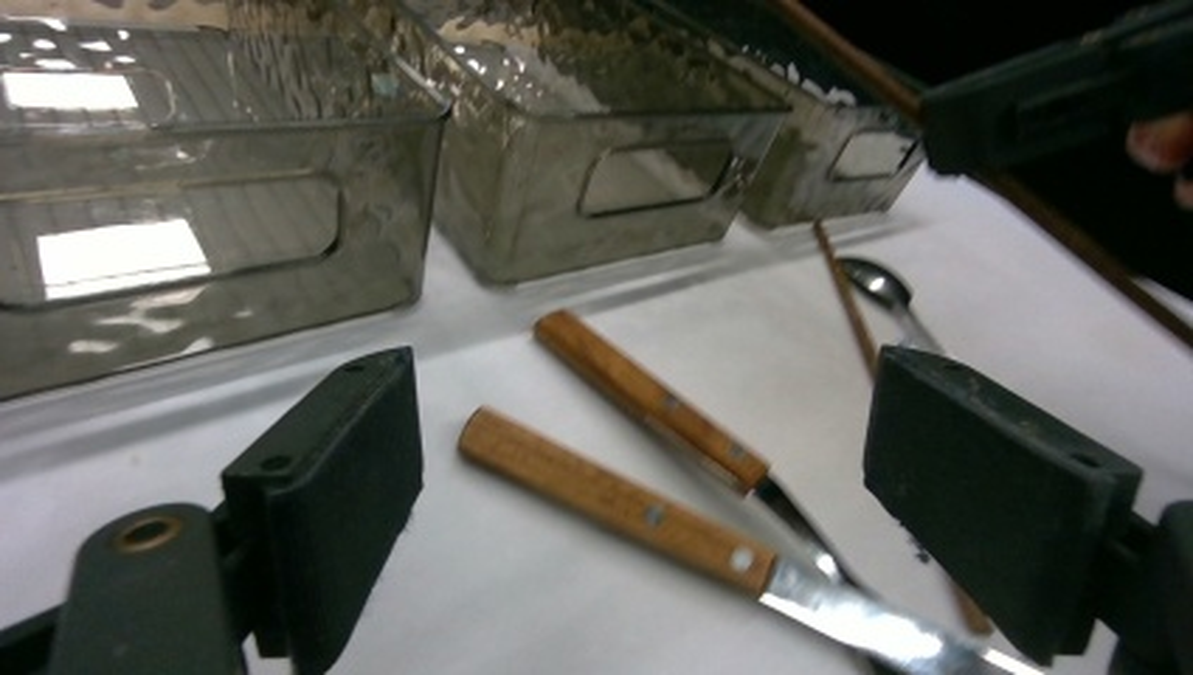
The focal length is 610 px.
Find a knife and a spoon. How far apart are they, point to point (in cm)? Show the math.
Knife: pixel (918, 648), depth ~ 16.9 cm
Spoon: pixel (879, 285), depth ~ 33.2 cm
Gap in the image plane ~ 13.2 cm
Depth gap = 33.2 - 16.9 = 16.3 cm
Total distance = sqrt(gap in the image plane**2 + depth gap**2) = sqrt(13.2**2 + 16.3**2) = 21.0 cm
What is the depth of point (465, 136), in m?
0.228
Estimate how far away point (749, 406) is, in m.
0.240
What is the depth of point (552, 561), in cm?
17.0
